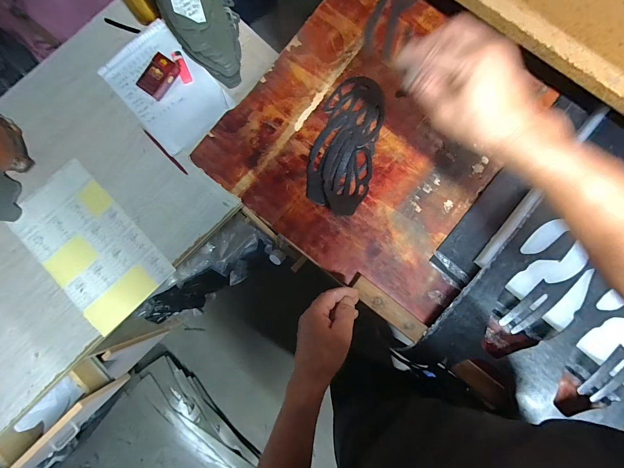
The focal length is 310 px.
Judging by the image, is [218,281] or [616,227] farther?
[218,281]

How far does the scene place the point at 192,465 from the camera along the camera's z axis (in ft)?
3.647

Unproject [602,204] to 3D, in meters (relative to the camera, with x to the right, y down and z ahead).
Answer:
(0.240, -0.024, 0.254)

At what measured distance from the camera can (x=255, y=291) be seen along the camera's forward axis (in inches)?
53.58

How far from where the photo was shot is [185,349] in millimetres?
1345

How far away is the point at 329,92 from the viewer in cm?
56.1

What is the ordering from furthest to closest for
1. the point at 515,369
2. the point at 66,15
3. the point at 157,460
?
the point at 66,15 → the point at 157,460 → the point at 515,369

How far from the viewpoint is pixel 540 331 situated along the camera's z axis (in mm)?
507

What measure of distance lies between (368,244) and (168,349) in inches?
46.58

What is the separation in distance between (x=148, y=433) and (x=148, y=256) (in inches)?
33.94

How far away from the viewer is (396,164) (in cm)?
54.7

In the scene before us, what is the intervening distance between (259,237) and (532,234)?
0.897m

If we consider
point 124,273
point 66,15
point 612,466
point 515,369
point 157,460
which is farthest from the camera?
point 66,15

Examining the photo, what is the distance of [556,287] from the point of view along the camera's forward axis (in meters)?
0.478

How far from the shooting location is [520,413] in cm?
46.9

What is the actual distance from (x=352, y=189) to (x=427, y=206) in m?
0.136

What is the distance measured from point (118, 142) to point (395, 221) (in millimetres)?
620

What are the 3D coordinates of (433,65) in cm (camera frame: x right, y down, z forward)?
(11.7, -16.2, 29.6)

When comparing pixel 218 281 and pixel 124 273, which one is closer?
pixel 124 273

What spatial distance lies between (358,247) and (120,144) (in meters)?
0.573

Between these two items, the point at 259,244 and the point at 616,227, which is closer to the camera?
the point at 616,227

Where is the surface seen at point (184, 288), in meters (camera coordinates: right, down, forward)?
(-0.435, 0.185, 1.051)

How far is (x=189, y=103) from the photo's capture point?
701 mm
